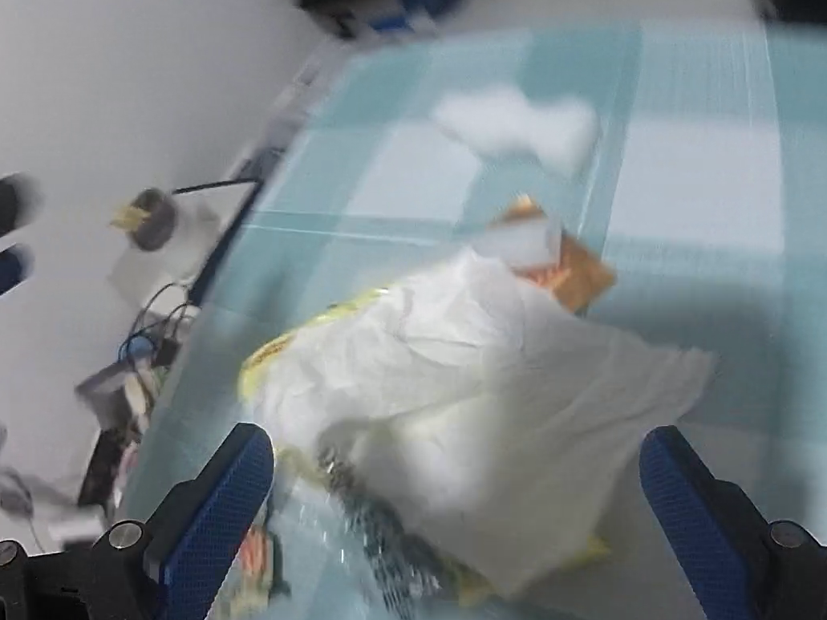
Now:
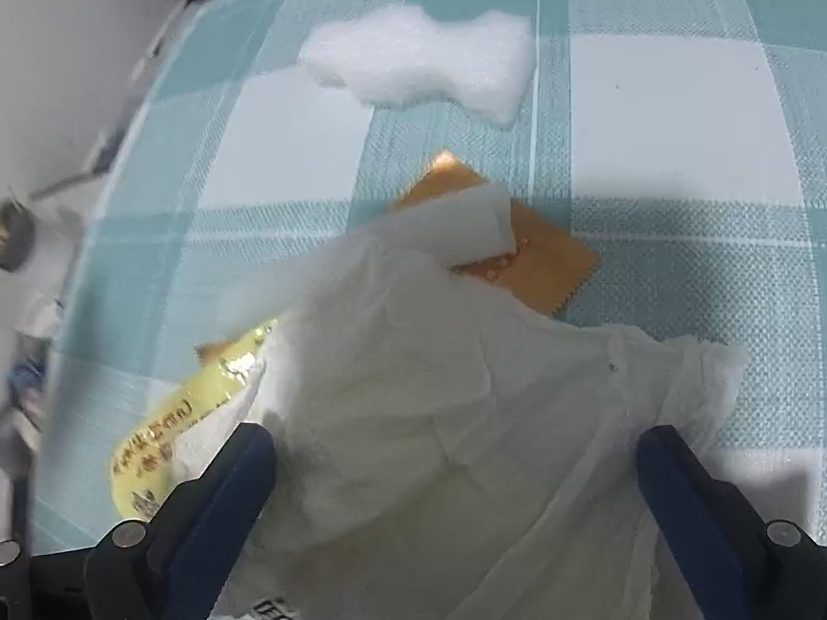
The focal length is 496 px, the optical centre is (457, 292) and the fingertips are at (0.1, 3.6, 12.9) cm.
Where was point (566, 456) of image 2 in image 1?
[559, 401]
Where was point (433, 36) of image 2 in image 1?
[525, 112]
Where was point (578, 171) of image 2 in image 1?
[615, 218]
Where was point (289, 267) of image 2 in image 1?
[405, 261]
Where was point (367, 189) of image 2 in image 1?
[467, 215]
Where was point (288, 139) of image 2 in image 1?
[418, 175]
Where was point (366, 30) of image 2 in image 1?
[481, 101]
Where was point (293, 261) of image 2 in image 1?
[408, 257]
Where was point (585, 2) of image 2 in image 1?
[649, 91]
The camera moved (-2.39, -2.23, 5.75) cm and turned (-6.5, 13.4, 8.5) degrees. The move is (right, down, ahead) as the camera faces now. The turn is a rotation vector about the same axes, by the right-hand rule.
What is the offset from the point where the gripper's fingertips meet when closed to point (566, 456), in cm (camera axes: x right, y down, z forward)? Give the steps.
Same point in image 1: (559, 401)
Lens distortion: small
With the camera's turn undone = (559, 401) rotated by (6.5, -13.4, -8.5) degrees = (451, 334)
Disparity in y = 334 - 456 = -122 px
Pixels from centre = 334 - 292 = 42 px
Depth = (focal length * move down - pixels from centre * move ahead) / disparity = (496 * (-2.23) - 42 * 5.75) / (-122) = (-1106.08 - 241.5) / (-122) = -1347.58 / (-122) = 11.0 cm
Right of the camera ~ 2.6 cm
Down from the camera ~ 3.9 cm
From the fingertips = (right, down, depth) - fingertips = (2.6, 3.9, 11.0) - (0.1, 3.6, 12.9) = (2.5, 0.3, -1.9) cm
Between the fingers? maybe
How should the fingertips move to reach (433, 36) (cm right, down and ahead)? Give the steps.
Same point in image 1: (525, 112)
Lens distortion: too large to triangulate
Estimated depth ~ 14.5 cm
Right of the camera ~ -0.8 cm
Down from the camera ~ -8.3 cm
From the fingertips = (right, down, depth) - fingertips = (-0.8, -8.3, 14.5) - (0.1, 3.6, 12.9) = (-0.9, -11.9, 1.6) cm
Between the fingers? no
